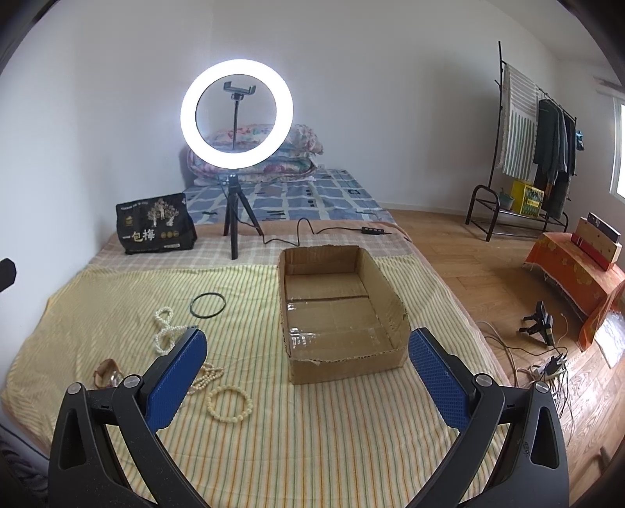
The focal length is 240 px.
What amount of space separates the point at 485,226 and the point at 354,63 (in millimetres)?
1713

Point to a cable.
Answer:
(312, 231)

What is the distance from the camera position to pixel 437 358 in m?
0.076

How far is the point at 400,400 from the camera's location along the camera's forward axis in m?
0.259

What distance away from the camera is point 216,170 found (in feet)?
3.866

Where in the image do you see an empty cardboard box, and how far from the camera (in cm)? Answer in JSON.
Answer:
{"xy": [336, 309], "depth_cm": 41.0}

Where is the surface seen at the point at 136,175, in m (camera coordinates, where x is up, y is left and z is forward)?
(0.339, 0.689, 0.747)

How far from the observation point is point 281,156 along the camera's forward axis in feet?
3.945

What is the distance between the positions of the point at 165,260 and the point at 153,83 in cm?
86.4

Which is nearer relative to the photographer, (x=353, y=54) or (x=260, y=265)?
(x=260, y=265)

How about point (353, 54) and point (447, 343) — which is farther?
point (353, 54)

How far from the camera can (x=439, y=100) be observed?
4.550 ft

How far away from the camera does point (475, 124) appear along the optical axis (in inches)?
57.39

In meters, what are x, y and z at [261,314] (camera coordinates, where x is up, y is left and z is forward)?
(-0.093, 0.079, 0.400)

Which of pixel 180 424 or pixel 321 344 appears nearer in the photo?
pixel 180 424

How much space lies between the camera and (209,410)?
0.241 metres

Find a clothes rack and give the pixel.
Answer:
[527, 149]

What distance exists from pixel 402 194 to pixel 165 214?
1782mm

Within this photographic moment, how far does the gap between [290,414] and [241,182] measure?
1.215m

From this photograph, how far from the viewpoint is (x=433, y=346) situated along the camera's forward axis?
84mm

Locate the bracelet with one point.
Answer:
(229, 403)
